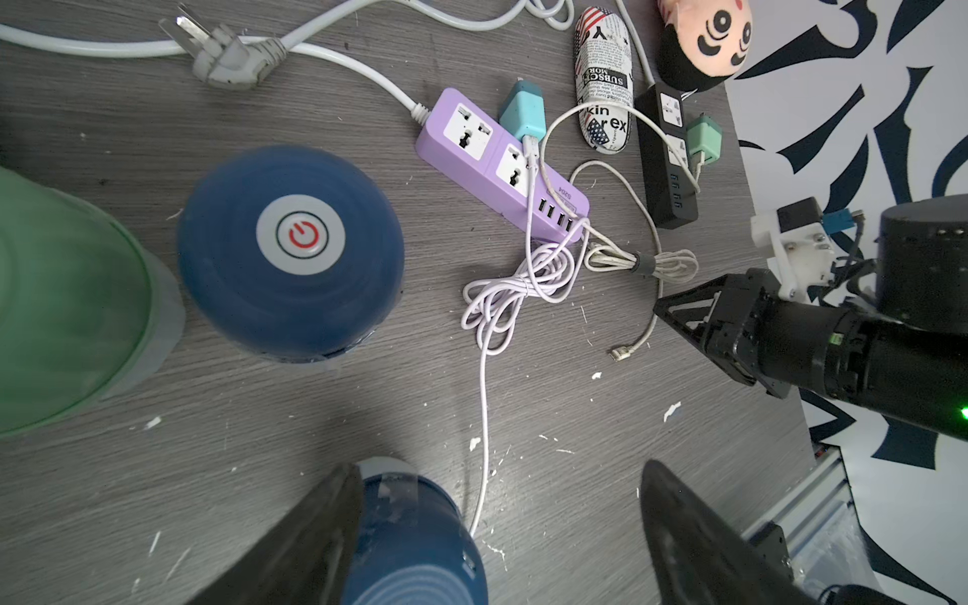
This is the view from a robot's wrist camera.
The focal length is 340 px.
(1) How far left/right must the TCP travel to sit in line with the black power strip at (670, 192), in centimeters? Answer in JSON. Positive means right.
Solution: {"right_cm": 20.0}
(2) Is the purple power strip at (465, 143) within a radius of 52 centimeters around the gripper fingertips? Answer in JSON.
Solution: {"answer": true}
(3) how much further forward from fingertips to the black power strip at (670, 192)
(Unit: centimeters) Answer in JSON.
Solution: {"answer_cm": 32.4}
